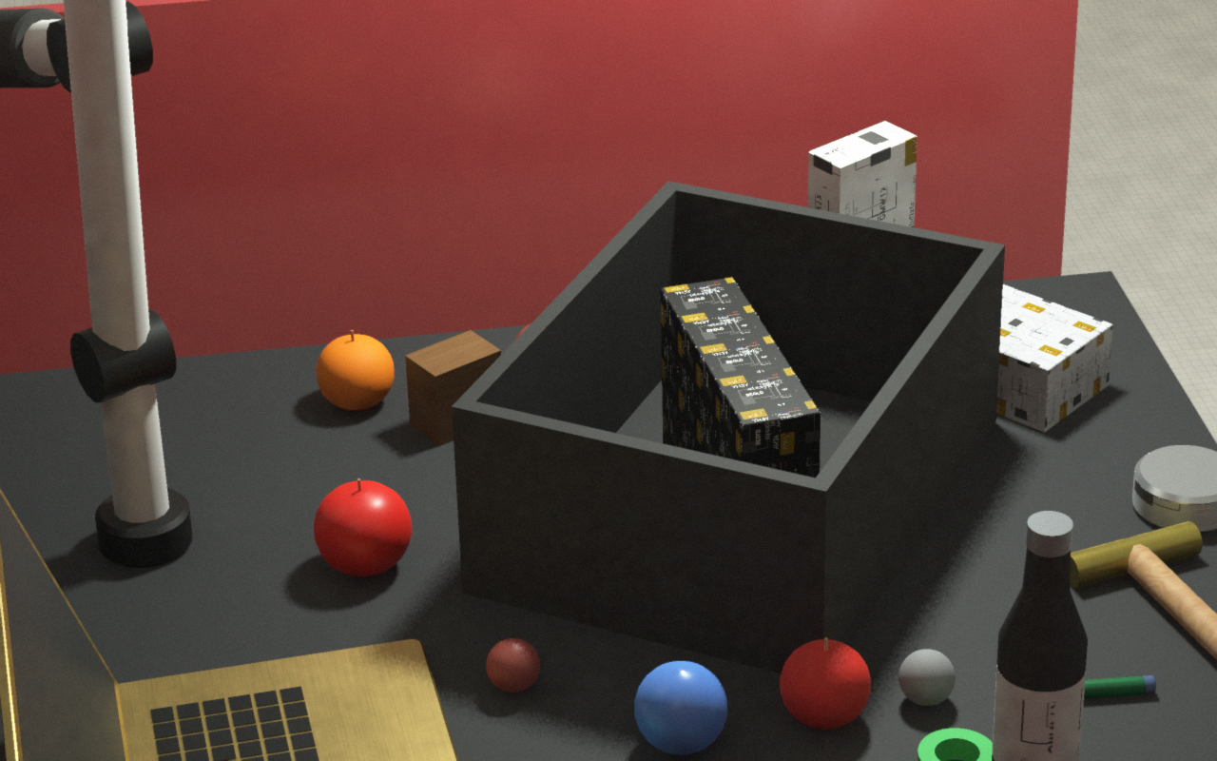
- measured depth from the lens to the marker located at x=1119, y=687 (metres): 2.2
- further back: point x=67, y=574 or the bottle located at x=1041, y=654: point x=67, y=574
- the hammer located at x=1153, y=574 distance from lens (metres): 2.3
